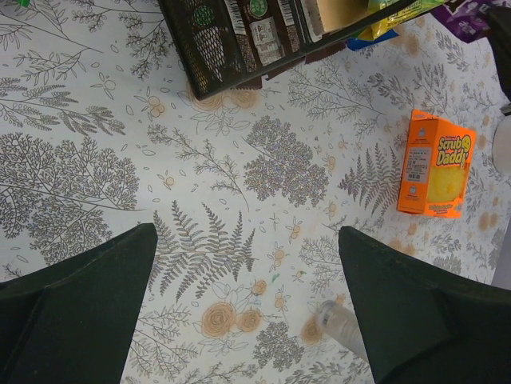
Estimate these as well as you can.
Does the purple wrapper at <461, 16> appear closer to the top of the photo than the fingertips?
Yes.

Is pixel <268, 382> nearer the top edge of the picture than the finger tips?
No.

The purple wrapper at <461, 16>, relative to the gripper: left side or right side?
Right.

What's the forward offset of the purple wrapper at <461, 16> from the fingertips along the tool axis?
Roughly 20.4 cm.

